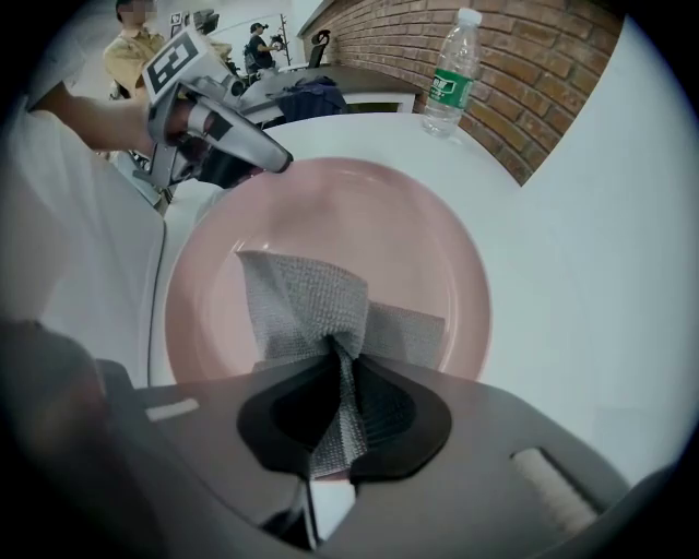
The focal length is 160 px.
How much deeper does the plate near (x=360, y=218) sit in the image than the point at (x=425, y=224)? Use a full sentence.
The front-to-back separation from the point at (x=425, y=224) back to the plate near (x=360, y=218) is 2.1 cm.

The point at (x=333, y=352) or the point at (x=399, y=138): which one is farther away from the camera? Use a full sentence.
For the point at (x=333, y=352) versus the point at (x=399, y=138), the deeper object is the point at (x=399, y=138).

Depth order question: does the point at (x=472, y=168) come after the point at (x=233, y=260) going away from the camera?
yes

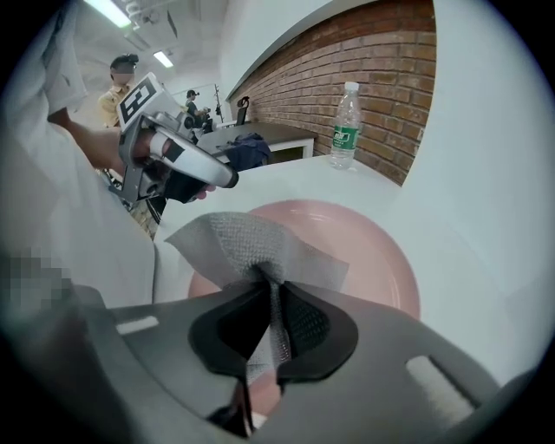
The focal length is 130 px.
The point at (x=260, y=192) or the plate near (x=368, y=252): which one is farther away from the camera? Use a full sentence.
For the point at (x=260, y=192) versus the plate near (x=368, y=252), the deeper object is the point at (x=260, y=192).

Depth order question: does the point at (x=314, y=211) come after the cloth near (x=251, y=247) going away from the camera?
yes

